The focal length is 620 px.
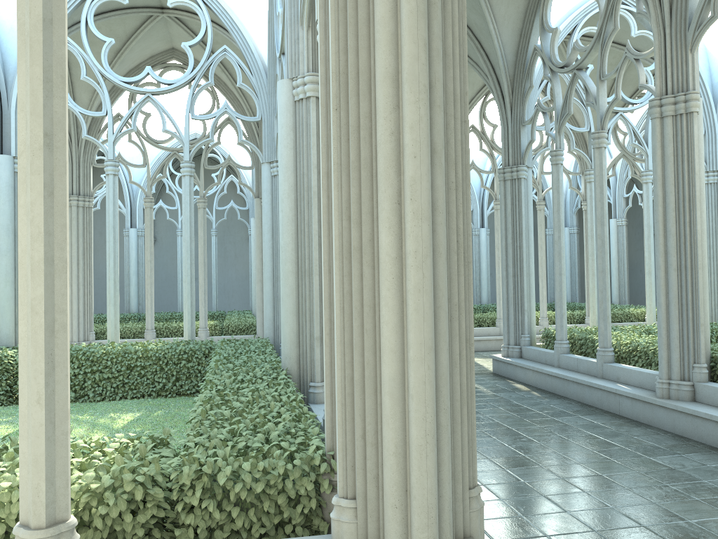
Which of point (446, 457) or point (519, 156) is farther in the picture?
point (519, 156)

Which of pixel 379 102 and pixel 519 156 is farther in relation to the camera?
pixel 519 156

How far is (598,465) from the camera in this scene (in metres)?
6.11

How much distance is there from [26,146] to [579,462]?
565 centimetres

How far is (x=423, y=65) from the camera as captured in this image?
2816mm

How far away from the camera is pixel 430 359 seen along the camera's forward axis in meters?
2.79

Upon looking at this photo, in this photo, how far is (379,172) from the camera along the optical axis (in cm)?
290

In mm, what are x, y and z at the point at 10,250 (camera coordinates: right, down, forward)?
(-5757, -319, 10283)

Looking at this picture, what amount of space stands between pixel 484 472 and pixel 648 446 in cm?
214

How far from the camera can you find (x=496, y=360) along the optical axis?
12386mm

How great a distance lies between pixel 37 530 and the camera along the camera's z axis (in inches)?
104

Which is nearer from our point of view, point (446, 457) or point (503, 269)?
point (446, 457)

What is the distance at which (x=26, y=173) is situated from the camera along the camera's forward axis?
8.94 ft

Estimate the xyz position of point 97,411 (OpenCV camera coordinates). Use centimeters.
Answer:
(-373, 203, 889)

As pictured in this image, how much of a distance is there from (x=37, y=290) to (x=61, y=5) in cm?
129

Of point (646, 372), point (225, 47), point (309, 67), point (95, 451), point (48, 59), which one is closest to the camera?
point (48, 59)

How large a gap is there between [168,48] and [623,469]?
1401 cm

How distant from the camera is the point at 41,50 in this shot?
2.72 m

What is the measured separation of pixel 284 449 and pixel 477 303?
74.4 ft

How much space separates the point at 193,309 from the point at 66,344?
846 centimetres

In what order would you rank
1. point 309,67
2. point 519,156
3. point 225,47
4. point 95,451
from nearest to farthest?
point 95,451 < point 309,67 < point 225,47 < point 519,156

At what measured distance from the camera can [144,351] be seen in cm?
984

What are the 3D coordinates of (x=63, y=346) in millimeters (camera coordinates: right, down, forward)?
(-1313, 341, 2763)
